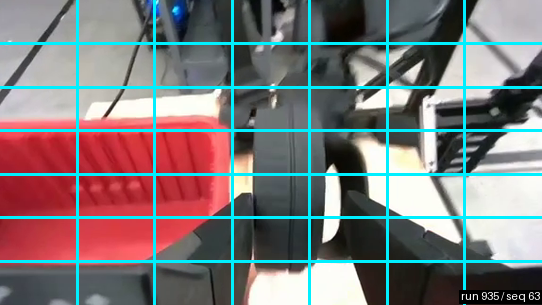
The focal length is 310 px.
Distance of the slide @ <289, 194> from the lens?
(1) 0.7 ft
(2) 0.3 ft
(2)
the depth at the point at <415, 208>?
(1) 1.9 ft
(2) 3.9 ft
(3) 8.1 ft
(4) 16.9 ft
(1)
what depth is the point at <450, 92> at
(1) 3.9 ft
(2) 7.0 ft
(2)
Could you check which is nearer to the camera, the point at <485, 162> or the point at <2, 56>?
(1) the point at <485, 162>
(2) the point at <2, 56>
(1)
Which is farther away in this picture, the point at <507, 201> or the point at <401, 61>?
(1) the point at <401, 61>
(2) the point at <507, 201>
(2)
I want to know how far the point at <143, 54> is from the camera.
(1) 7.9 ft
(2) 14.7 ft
(1)
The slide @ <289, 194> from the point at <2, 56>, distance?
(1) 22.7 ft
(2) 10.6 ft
(2)
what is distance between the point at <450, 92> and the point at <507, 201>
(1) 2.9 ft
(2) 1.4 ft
(1)
